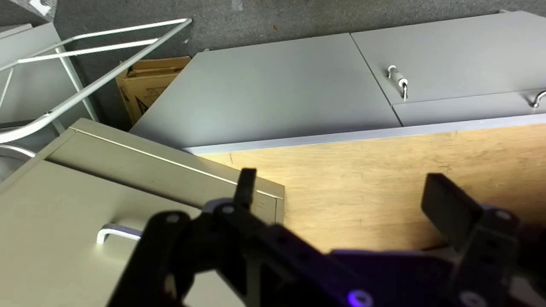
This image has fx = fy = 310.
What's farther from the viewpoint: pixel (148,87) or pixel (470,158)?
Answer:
Pixel (148,87).
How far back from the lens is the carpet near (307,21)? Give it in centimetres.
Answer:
About 137.0 centimetres.
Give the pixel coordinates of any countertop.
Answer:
(362,175)
